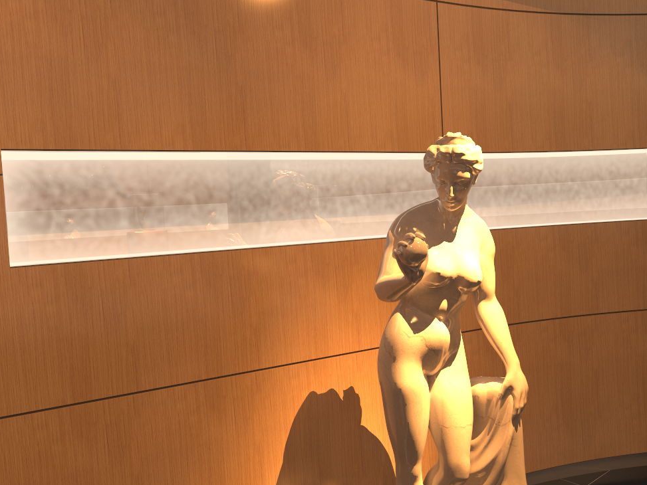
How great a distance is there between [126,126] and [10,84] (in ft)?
1.30

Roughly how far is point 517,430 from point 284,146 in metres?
1.47

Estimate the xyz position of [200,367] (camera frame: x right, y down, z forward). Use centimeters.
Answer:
(-49, 50, 236)

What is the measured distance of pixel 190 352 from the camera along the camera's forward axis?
2341 mm

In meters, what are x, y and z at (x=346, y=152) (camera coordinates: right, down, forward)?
(0.11, -0.41, 2.69)

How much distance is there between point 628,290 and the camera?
335cm

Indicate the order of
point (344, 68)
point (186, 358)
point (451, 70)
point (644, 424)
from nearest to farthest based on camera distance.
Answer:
point (186, 358) → point (344, 68) → point (451, 70) → point (644, 424)

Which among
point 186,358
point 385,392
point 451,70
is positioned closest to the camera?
point 385,392

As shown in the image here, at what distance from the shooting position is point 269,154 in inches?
98.5

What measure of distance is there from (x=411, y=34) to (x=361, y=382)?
1.67 meters

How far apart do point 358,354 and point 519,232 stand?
1.15 meters

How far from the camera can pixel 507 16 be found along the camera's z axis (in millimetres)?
3109

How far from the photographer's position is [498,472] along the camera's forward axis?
220cm

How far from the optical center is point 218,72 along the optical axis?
238 centimetres

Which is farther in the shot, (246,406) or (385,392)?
(246,406)

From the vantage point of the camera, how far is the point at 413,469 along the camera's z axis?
86.6 inches

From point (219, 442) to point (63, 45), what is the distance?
1.63 m

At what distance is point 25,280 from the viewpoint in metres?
2.06

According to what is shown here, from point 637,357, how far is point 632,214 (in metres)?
0.82

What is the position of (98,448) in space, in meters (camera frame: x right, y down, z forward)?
(-0.83, 0.76, 2.18)

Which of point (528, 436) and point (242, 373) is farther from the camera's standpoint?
point (528, 436)

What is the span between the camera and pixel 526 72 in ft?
10.4

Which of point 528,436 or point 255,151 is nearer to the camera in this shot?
point 255,151
